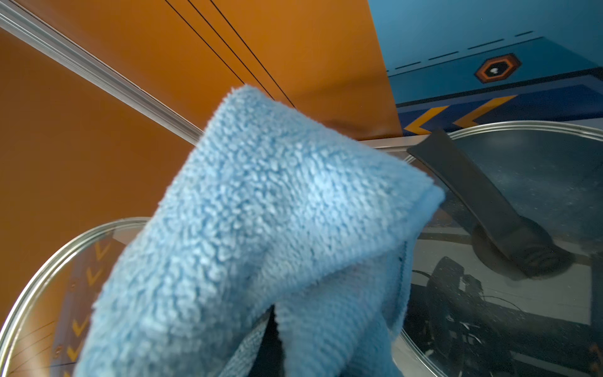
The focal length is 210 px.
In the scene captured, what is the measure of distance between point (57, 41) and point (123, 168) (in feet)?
0.93

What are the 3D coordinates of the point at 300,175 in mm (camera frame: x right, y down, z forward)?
(1, -2, 50)

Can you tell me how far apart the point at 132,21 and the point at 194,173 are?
50.9 centimetres

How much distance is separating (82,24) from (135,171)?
322 millimetres

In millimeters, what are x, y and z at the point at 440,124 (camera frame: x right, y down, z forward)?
(283, -108, 411)

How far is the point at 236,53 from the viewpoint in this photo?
0.39 m

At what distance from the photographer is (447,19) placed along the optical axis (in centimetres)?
25.8

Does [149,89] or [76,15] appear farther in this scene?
[149,89]

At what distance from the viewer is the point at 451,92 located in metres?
0.34

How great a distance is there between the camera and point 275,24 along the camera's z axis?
1.050 ft

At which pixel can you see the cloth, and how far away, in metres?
(277, 228), 0.050 metres

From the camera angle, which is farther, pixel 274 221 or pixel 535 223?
pixel 535 223

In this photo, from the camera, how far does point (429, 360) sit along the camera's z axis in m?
0.24

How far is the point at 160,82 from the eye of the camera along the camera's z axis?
529 millimetres

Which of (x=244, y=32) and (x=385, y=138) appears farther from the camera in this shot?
(x=385, y=138)

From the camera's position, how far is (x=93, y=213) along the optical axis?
0.53 meters

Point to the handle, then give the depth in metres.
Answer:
(473, 202), 0.211 metres

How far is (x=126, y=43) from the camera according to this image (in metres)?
0.44

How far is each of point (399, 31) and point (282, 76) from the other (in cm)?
20.7
